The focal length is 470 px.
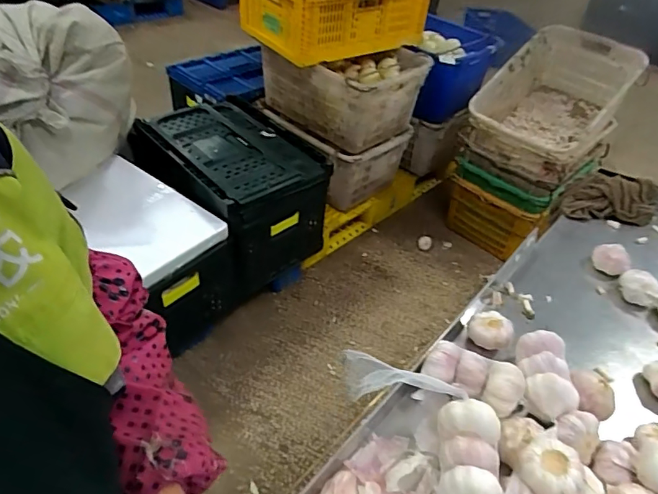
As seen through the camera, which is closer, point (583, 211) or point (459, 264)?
point (583, 211)

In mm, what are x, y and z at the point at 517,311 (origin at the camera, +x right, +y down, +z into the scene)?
(293, 101, 724)

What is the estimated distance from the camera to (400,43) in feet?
5.929

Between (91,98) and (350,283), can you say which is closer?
(91,98)

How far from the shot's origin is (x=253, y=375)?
157.4 cm

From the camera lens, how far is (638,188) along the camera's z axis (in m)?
0.925

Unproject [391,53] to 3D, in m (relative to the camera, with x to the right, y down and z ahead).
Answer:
(0.235, -0.729, 1.768)

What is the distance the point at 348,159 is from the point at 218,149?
484mm

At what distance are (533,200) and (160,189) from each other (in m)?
1.332

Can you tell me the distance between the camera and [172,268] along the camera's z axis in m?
1.298

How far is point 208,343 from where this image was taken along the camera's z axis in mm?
1642

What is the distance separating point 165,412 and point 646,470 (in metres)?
0.485

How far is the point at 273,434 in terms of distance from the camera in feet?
4.715

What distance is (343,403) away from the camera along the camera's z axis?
4.988 ft

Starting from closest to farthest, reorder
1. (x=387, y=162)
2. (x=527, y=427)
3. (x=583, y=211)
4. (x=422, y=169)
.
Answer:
(x=527, y=427)
(x=583, y=211)
(x=387, y=162)
(x=422, y=169)

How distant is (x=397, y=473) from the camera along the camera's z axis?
1.646ft

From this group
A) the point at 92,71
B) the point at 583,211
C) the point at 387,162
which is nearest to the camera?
the point at 583,211

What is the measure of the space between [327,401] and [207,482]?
1.197 m

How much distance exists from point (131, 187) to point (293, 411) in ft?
2.831

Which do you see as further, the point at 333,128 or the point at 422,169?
the point at 422,169

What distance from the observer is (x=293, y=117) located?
1.841m

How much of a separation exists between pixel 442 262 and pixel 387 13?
1000 mm

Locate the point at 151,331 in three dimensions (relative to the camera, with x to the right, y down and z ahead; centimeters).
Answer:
(-15.2, 7.3, 41.0)
